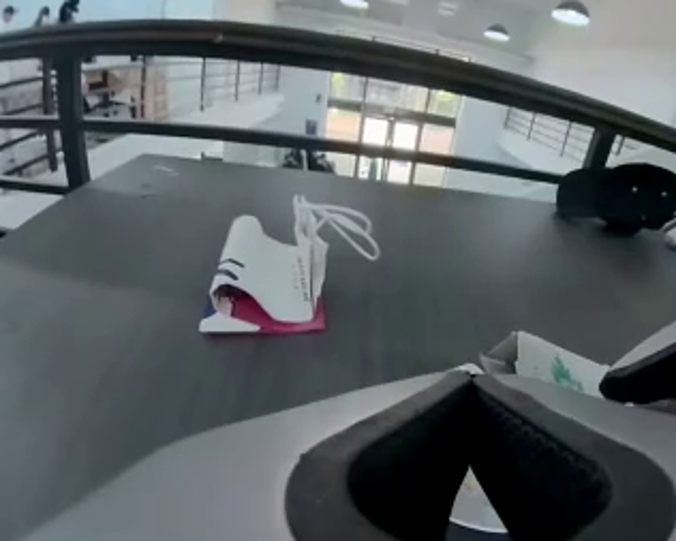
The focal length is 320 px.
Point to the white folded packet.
272,272

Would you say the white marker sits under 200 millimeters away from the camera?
I can't tell, because I don't see any white marker.

